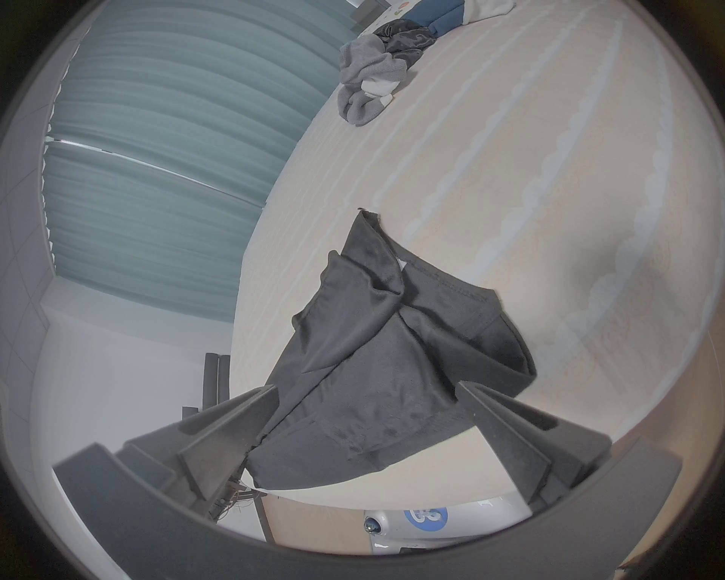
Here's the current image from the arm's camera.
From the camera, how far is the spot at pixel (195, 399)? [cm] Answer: 152.6cm
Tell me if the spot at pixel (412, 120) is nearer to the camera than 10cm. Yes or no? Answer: no
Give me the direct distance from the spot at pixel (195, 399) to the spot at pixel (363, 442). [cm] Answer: 249.8cm
